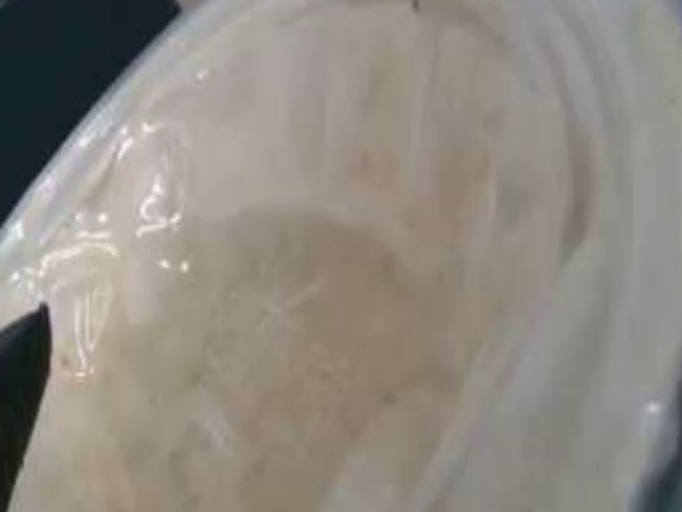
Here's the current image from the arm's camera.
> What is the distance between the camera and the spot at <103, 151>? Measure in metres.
approximately 0.208m
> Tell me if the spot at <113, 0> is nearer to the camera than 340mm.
no
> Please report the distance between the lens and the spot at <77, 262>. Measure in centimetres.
approximately 20.1cm
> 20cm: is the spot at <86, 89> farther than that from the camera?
yes
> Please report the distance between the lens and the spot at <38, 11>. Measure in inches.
approximately 16.5in
